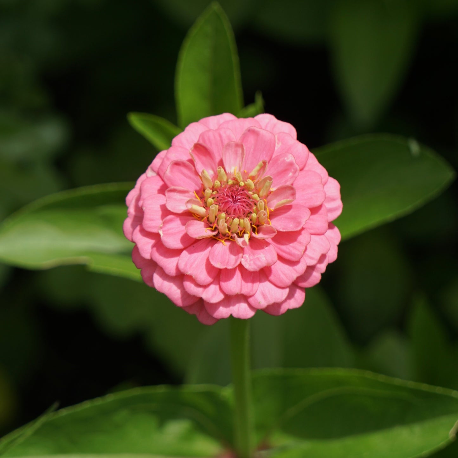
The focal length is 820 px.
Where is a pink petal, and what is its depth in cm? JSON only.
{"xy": [231, 307], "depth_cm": 22.5}
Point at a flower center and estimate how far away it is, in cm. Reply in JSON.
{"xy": [234, 202], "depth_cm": 24.5}
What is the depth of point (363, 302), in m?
0.42
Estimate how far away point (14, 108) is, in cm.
41.4
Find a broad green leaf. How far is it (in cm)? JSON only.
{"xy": [208, 69], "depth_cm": 28.3}
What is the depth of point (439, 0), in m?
0.38
